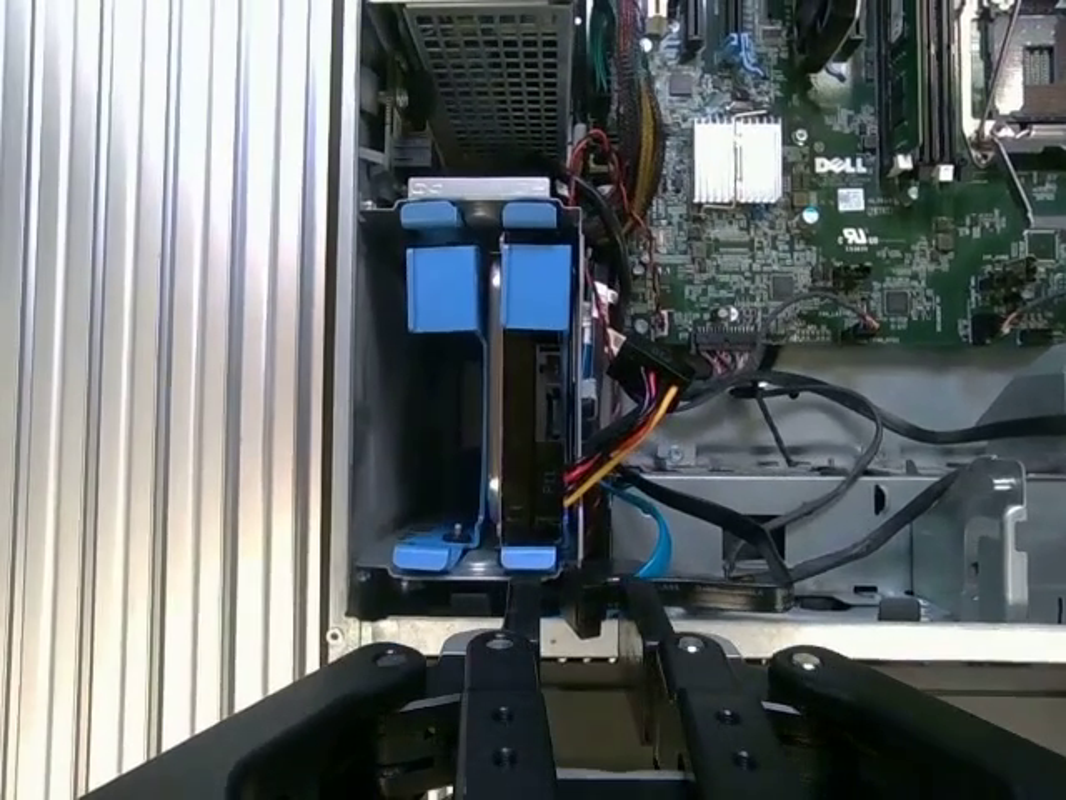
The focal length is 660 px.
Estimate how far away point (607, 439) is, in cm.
19.6
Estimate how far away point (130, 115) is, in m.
0.373
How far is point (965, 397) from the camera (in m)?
0.342
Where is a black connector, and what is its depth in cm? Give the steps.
Location: (638, 354)
Opposite edges: (613, 358), (688, 383)
Size in pixels = sqrt((688 - 613)**2 + (383 - 358)**2) = 79 px
Actual size ~ 2.4 cm
Distance = focal length * actual size / size in pixels = 660 * 2.4 / 79 = 20.1 cm
